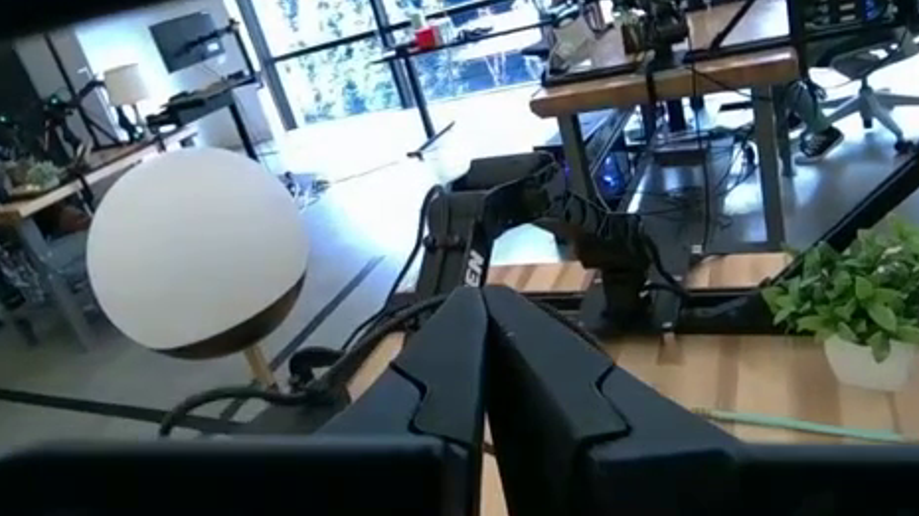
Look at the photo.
In a top-bottom mirrored copy of this photo, which side shows the plant, right or left? Answer in JSON.
=> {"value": "right"}
Which way in the image would the plant need to slide to cover the lamp, right or left? Answer in JSON.
=> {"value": "left"}
